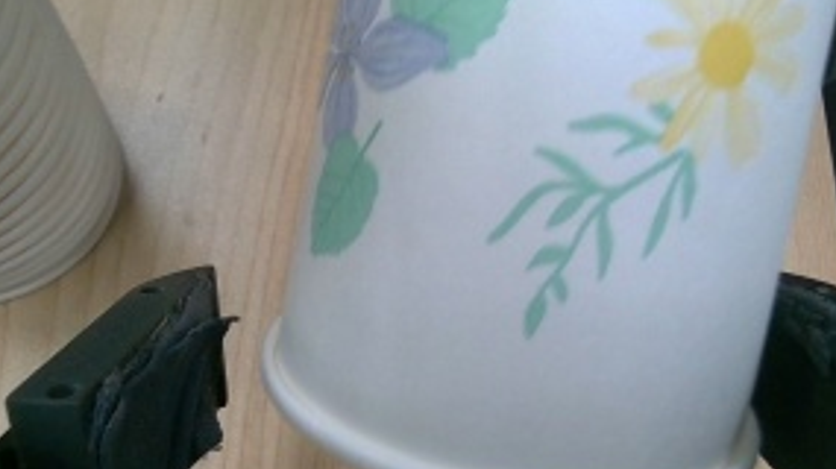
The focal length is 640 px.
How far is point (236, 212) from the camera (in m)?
0.177
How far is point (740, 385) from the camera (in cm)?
6.4
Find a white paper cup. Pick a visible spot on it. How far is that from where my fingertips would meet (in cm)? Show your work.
Where the fingertips would meet: pixel (467, 335), depth ≈ 11.4 cm
White paper cup: pixel (570, 95), depth ≈ 5.5 cm
Forward = object depth − fingertip depth = 5.5 − 11.4 = -5.9 cm
Right of the fingertips ≈ 0.4 cm
Down from the fingertips ≈ -2.4 cm
Distance = √(forward² + right² + down²) = √((-5.9)² + 0.4² + (-2.4)²) = 6.4 cm
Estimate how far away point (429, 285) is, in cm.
6.2
